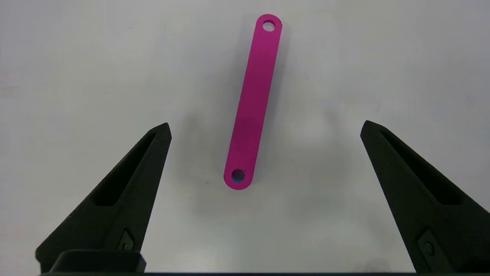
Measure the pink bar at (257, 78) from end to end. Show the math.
Real span ≈ 13.1 cm
Edges: (235, 189), (270, 14)
Span in pixels = √((270 − 235)² + (189 − 14)²) = 178 px
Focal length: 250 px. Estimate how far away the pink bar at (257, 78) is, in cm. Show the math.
Distance from the camera = focal length × real span ÷ span in pixels = 250 × 13.1 ÷ 178 = 18.4 cm
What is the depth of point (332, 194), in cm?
18.4
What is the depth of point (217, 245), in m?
0.175
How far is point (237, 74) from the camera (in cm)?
19.5
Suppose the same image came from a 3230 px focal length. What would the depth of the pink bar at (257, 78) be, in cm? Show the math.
Distance from the camera = focal length × real span ÷ span in pixels = 3230 × 13.1 ÷ 178 = 237.7 cm
